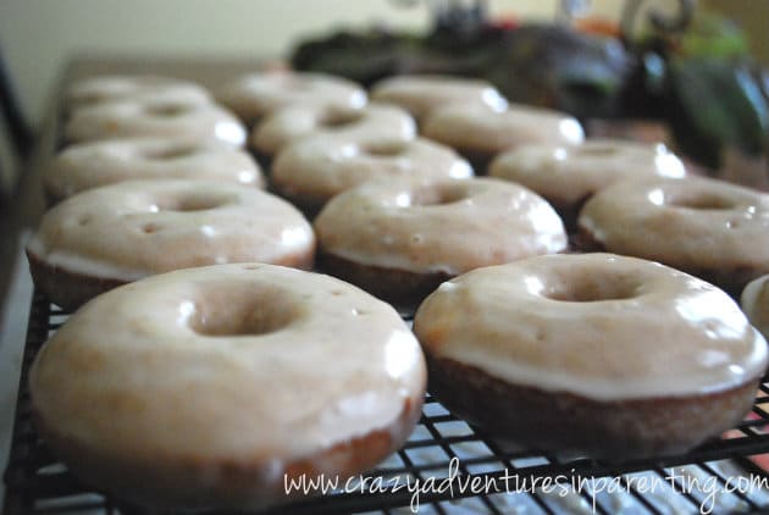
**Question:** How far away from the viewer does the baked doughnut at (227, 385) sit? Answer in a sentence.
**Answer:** The depth of the baked doughnut at (227, 385) is 23.3 centimetres.

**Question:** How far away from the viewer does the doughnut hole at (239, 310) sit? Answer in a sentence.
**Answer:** The depth of the doughnut hole at (239, 310) is 27.2 centimetres.

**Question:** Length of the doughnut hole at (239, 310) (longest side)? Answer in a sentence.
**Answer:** The overall length of the doughnut hole at (239, 310) works out to 2.6 centimetres.

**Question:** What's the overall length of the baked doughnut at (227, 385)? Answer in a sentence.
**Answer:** The estimated length of the baked doughnut at (227, 385) is 7.7 centimetres.

